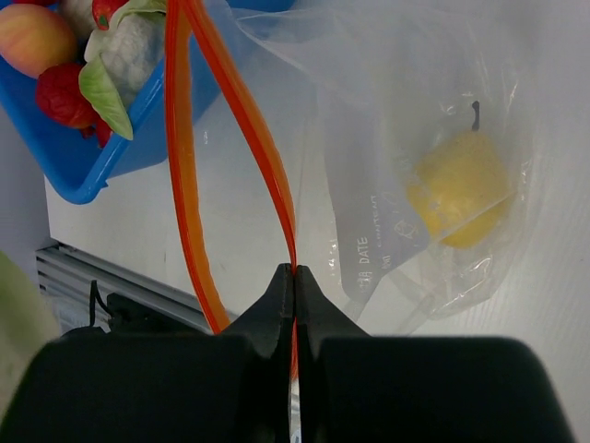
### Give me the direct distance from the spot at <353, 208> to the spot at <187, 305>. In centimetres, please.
It comes to 29.4 centimetres.

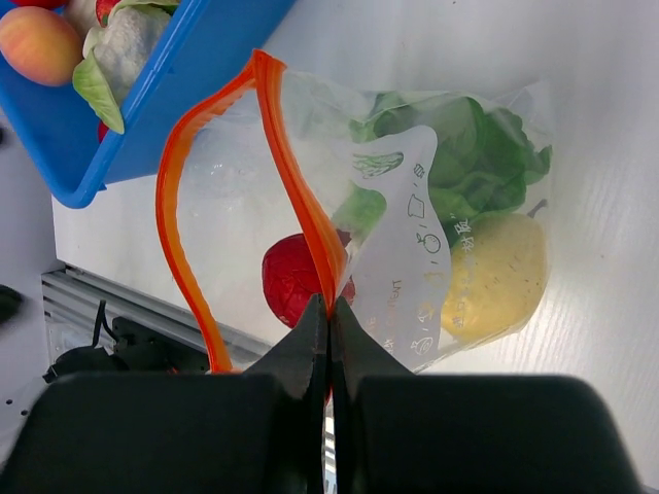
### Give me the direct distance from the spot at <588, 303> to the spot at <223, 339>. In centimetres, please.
It comes to 39.8 centimetres.

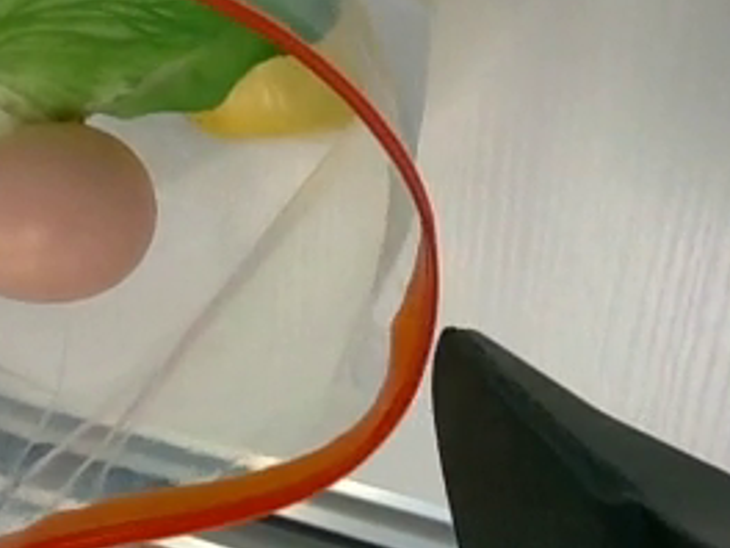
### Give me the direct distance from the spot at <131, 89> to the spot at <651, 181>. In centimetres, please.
It comes to 17.0 centimetres.

